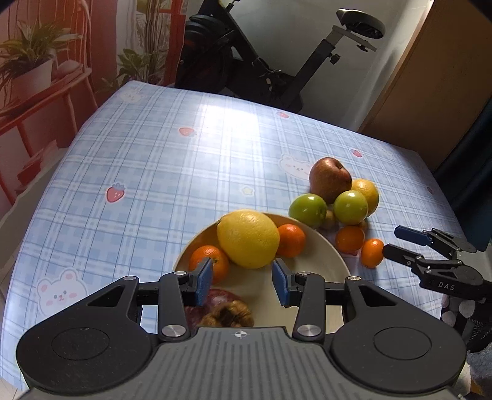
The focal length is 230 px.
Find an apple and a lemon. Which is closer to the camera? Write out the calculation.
Apple: at (308, 209), depth: about 26.2 cm
Lemon: at (248, 236), depth: about 20.8 cm
Comparison: 20.8 < 26.2
Closer: lemon
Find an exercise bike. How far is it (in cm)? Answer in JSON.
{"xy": [209, 67], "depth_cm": 100.9}
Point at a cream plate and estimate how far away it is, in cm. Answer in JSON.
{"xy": [318, 257], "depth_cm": 25.8}
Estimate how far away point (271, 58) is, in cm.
111.7
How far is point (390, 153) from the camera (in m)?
0.518
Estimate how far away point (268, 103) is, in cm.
104.3
